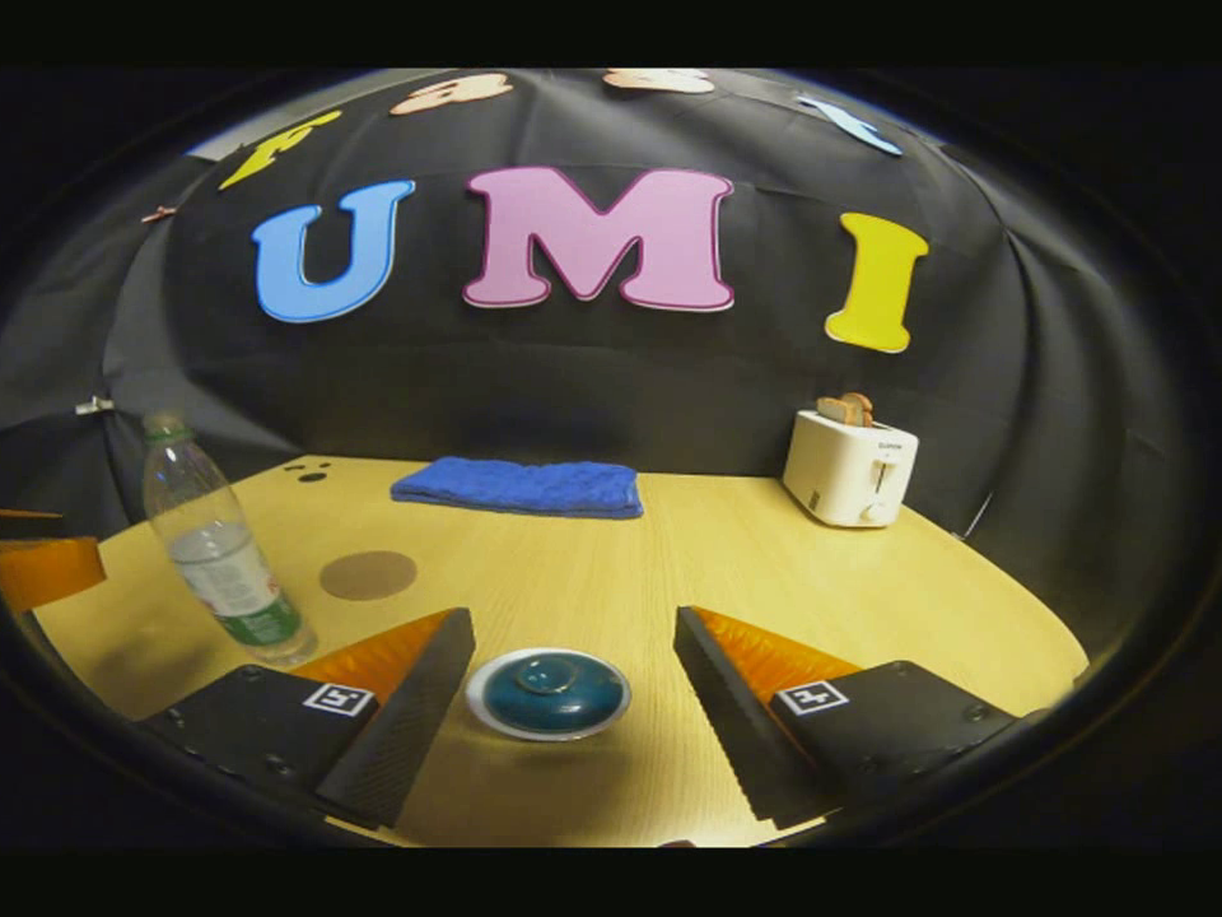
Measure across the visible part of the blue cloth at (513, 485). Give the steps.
Physical size ≈ 35.7 cm
Endpoints: (400, 480), (637, 492)
Apparent size = √((637 − 400)² + (492 − 480)²) = 237 px
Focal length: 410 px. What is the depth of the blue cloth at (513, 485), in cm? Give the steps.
Distance = focal length × physical size / apparent size = 410 × 35.7 / 237 = 61.8 cm
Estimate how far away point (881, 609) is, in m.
0.298
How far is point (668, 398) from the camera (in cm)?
64.9
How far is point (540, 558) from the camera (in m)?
0.435
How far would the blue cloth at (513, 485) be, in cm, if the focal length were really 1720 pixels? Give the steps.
Distance = focal length × physical size / apparent size = 1720 × 35.7 / 237 = 259.1 cm
